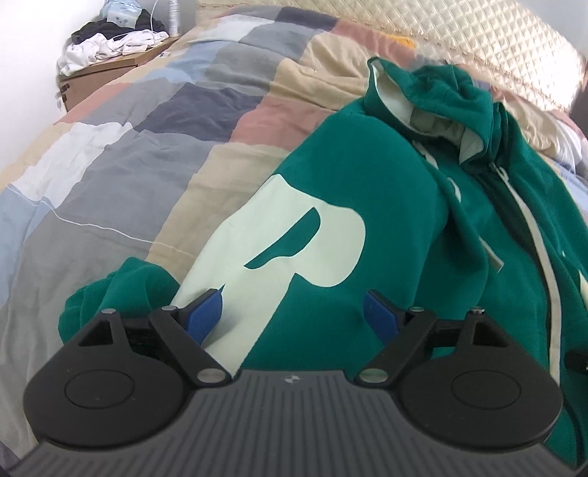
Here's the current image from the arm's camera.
Question: How far off is point (385, 117) from whoever took this picture?
Answer: Approx. 36.0 centimetres

Question: Which one is more in the foreground, point (483, 342) or point (499, 363)?
Answer: Point (499, 363)

Question: Find the real distance, not the image one, between point (385, 117) and point (191, 209).
Answer: Approx. 29.2 centimetres

Question: Which is closer to the camera if you compare point (495, 68) and point (191, 209)?
Answer: Point (191, 209)

Question: distance camera point (339, 425)
Answer: Approx. 4.4 centimetres

Question: From this vantage point, how far off is point (181, 338)?
Answer: Approx. 7.5 centimetres

Question: Straight-line distance, point (495, 68) to point (483, 342)?
Answer: Approx. 120.4 centimetres

Question: How far are point (499, 363) and point (181, 338) from each other?
Answer: Approx. 9.3 centimetres

